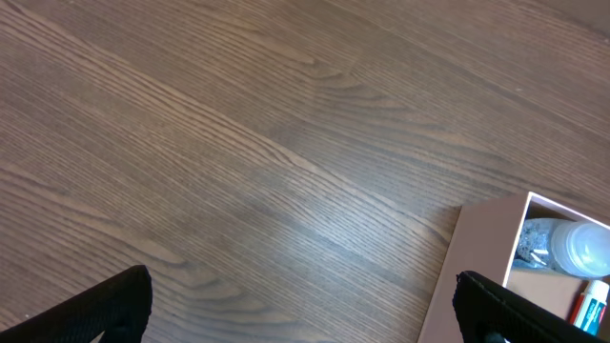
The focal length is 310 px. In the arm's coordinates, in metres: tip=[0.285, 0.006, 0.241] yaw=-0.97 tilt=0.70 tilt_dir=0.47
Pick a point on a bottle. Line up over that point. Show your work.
Bottle: at (562, 246)
Where the gripper would land: (280, 257)
Error right in the image ≈ 0.217 m
Error up in the image ≈ 0.012 m
Image right, in the arm's axes = (cos(yaw), sin(yaw)) = (cos(-0.97), sin(-0.97)) = (0.565, -0.825)
Image up, in the arm's axes = (-sin(yaw), cos(yaw)) = (0.825, 0.565)
Move = error right · image right + error up · image up = 0.217 · (0.565, -0.825) + 0.012 · (0.825, 0.565) = (0.133, -0.172) m
New position = tip + move = (0.285, 0.006) + (0.133, -0.172) = (0.418, -0.166) m
Length of the move = √(0.133² + (-0.172)²) = 0.217 m
Already lined up (within 0.02 m)? 0.217 ≥ 0.02, so no
